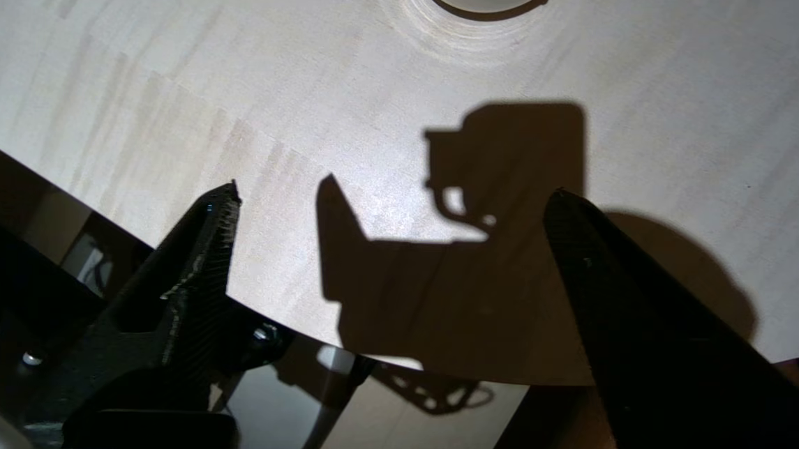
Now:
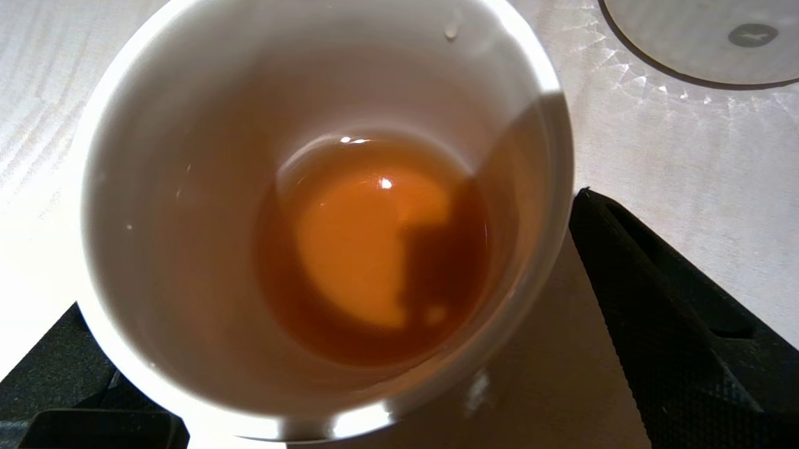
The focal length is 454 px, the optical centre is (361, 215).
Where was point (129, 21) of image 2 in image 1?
out of view
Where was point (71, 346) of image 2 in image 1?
on the gripper
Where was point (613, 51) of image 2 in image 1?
out of view
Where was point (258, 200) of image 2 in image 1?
out of view
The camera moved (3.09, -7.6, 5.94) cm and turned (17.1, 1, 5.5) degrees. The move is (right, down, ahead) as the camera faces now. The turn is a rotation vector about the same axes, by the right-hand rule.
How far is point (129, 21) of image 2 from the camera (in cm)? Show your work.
Match in image 1: out of view, so can't triangulate
Estimated depth ≈ 18.3 cm
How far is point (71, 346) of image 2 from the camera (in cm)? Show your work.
Match in image 1: it moves with the camera, so can't triangulate
Estimated depth ≈ 7.1 cm
